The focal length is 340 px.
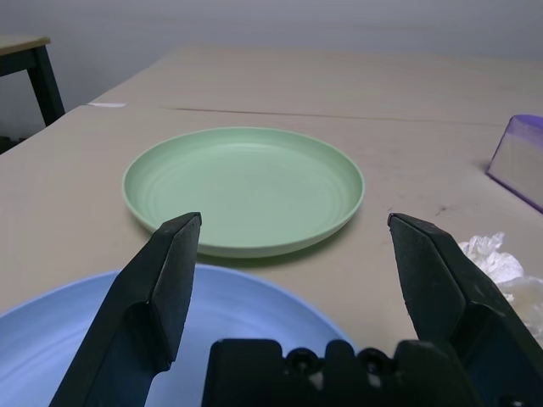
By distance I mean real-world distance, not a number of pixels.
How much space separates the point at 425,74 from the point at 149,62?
104.2 cm

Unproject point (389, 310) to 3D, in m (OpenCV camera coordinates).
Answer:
(0.068, 0.061, 0.193)

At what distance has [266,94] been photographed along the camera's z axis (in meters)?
0.57

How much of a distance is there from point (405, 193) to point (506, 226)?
8.1 cm

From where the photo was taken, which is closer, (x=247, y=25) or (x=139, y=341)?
(x=139, y=341)

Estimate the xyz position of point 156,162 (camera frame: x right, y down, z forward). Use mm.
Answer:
(-105, -40, 305)

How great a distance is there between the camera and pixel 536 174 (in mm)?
287

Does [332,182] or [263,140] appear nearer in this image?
[332,182]

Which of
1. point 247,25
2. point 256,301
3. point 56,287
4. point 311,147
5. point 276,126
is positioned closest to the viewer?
point 256,301

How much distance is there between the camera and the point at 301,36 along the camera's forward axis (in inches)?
44.53

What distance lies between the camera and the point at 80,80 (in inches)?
56.30

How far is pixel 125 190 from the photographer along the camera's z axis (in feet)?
0.80

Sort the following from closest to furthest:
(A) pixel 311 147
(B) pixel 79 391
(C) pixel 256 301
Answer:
(B) pixel 79 391 → (C) pixel 256 301 → (A) pixel 311 147

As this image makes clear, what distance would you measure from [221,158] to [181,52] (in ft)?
2.31

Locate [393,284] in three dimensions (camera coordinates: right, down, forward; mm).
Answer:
(77, 50, 210)

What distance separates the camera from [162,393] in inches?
5.82

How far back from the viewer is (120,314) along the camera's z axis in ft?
0.24

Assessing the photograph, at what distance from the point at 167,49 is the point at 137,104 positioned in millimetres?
906

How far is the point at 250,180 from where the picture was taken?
303mm

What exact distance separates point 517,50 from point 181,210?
4.089ft

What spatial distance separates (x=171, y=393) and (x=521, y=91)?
0.77 m

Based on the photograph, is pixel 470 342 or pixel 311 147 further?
pixel 311 147

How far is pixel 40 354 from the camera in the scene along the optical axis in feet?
0.51
